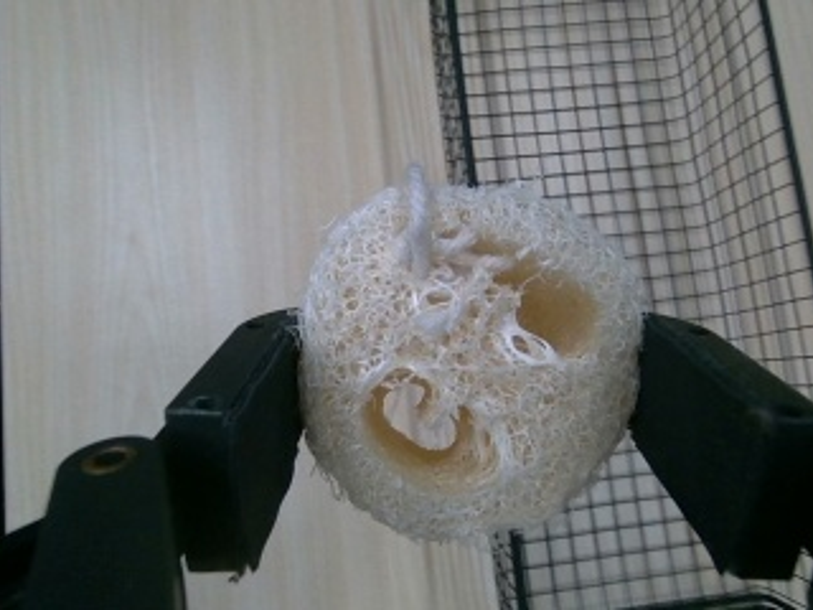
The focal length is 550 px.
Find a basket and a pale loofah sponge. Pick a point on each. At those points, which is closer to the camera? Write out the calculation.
Basket: pixel (613, 97), depth: about 32.4 cm
Pale loofah sponge: pixel (471, 308), depth: about 8.6 cm
Compare the depths: 8.6 < 32.4
Answer: pale loofah sponge
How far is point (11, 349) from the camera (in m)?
0.286
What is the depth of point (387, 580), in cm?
28.2
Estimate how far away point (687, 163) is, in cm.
32.0
